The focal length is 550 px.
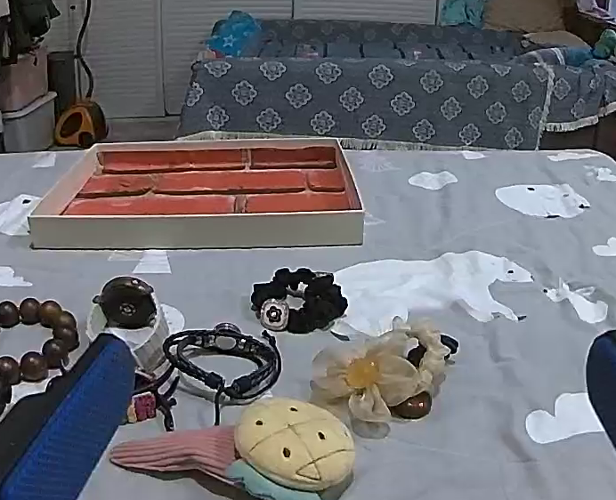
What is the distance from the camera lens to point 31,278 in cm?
46.3

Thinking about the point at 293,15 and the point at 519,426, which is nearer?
the point at 519,426

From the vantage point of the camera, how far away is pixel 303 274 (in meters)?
0.44

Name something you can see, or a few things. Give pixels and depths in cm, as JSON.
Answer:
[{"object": "plush hair clip", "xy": [294, 444], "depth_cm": 25.5}]

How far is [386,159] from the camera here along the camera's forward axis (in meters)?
0.74

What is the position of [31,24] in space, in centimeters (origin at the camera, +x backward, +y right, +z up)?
(-242.3, -146.4, 111.4)

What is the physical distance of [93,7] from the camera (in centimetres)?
341.7

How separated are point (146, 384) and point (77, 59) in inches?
139.04

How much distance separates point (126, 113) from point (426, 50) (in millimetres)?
2164

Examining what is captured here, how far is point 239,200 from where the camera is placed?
24.60 inches

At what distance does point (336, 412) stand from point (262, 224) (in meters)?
0.23

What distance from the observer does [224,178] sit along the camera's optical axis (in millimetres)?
683

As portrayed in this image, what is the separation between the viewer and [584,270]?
45.8 centimetres

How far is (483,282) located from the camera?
0.45 meters

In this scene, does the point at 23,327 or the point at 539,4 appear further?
the point at 539,4

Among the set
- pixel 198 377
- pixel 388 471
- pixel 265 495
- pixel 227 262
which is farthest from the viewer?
pixel 227 262

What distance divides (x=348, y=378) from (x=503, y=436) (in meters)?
0.10

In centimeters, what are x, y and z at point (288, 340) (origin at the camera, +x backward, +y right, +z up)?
(-39.6, -1.4, -6.6)
